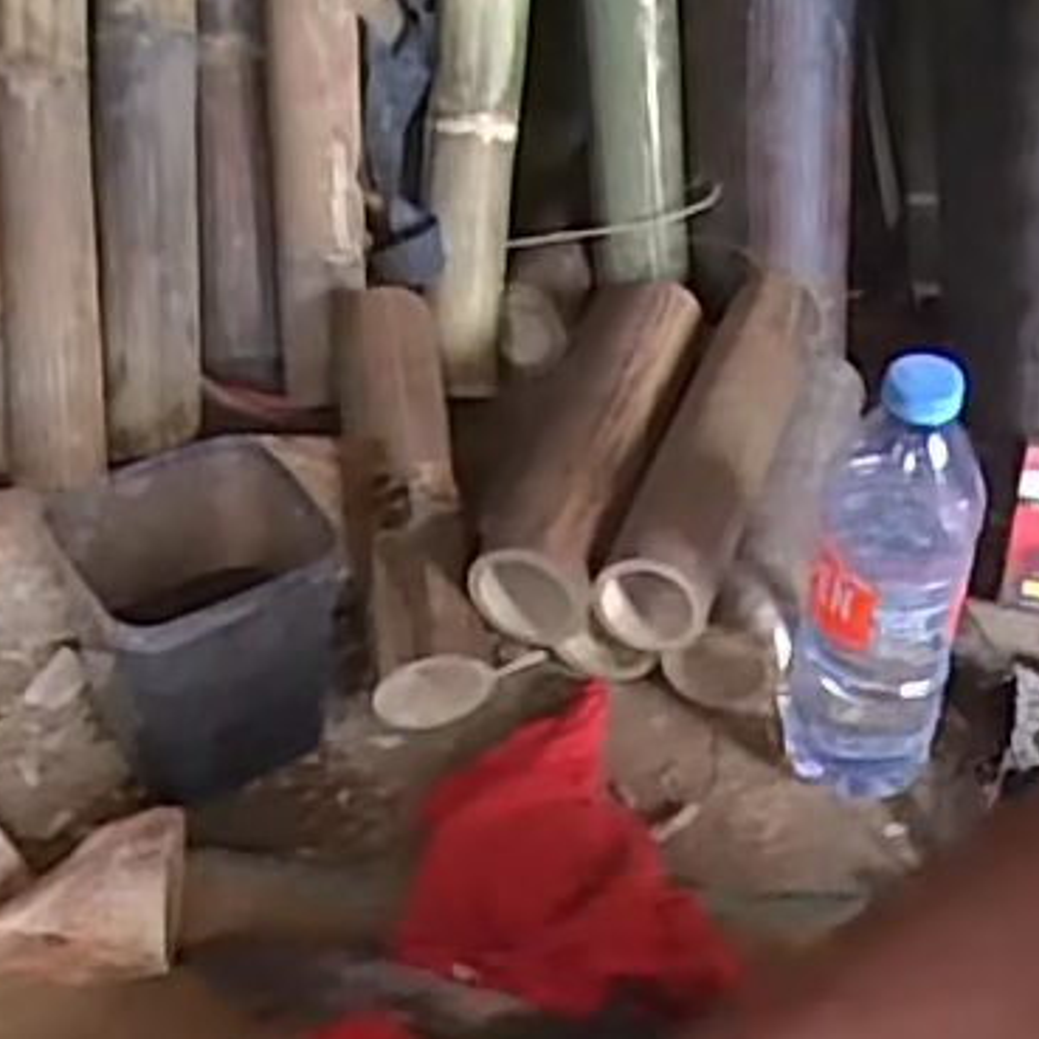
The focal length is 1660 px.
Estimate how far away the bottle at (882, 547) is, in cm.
74.5
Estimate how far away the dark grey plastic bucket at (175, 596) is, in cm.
76.7
